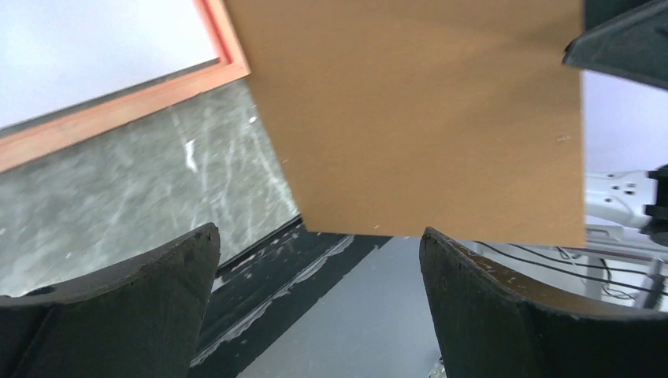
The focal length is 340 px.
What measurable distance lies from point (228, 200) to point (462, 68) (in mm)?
262

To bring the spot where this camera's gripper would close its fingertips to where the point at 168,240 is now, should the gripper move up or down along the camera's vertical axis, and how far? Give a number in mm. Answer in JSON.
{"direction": "down", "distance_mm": 30}

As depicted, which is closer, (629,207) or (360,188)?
(360,188)

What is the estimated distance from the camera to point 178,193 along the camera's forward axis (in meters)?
0.33

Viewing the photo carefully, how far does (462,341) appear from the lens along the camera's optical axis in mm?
99

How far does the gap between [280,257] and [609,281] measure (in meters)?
0.72

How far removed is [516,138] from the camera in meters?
0.25

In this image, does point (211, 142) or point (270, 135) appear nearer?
point (211, 142)

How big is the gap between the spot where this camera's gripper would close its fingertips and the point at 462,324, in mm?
70

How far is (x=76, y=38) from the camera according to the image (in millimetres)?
263

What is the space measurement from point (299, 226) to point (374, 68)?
0.24m

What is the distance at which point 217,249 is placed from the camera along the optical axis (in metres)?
0.14

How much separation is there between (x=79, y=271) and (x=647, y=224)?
1.945 ft

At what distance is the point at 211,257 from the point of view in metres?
0.14

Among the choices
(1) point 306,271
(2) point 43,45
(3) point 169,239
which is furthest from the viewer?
(1) point 306,271

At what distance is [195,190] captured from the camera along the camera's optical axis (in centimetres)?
34.4

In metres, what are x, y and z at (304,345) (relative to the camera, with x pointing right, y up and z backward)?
(-0.039, -0.211, -0.464)

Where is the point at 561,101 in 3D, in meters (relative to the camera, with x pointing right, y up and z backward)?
(0.151, 0.059, -0.222)

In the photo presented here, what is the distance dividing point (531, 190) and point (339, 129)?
0.18m

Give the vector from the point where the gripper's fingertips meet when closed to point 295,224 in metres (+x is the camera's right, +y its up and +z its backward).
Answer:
(-0.043, -0.026, -0.296)

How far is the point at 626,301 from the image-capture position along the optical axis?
706mm

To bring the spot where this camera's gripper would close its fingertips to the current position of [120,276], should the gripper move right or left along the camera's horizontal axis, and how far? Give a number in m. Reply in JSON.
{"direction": "left", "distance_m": 0.048}

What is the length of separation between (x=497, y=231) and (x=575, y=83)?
0.437ft

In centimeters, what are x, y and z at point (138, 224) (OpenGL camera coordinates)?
(-17.6, -3.0, -30.6)

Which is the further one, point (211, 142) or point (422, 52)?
point (211, 142)

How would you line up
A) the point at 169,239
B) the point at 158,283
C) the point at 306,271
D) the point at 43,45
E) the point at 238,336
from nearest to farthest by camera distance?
the point at 158,283 < the point at 43,45 < the point at 169,239 < the point at 238,336 < the point at 306,271

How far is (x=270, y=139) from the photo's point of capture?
405mm
